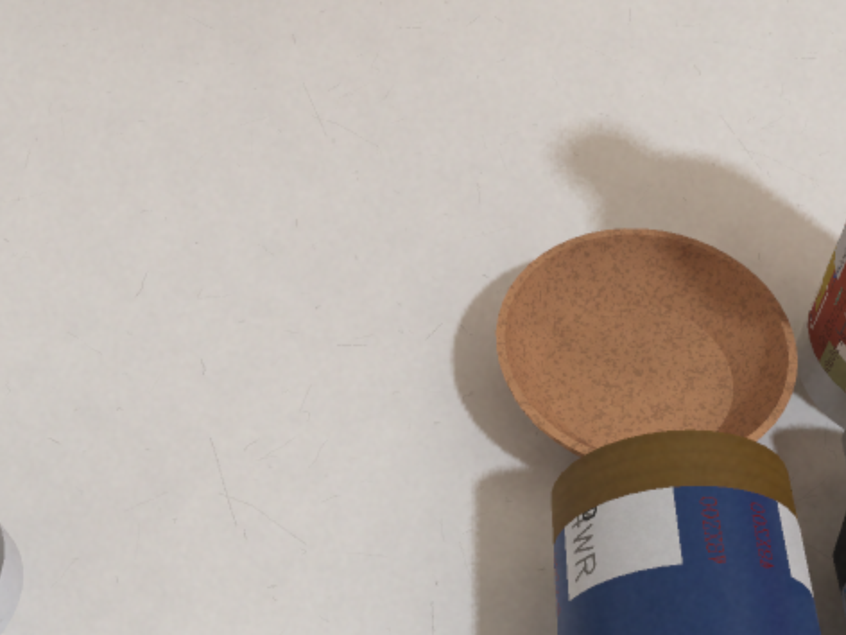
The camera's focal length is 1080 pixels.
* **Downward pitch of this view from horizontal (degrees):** 52
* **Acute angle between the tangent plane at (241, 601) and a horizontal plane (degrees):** 0
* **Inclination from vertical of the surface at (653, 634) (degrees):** 65
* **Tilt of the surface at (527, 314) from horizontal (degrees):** 57
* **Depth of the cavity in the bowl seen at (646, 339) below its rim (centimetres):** 1.9
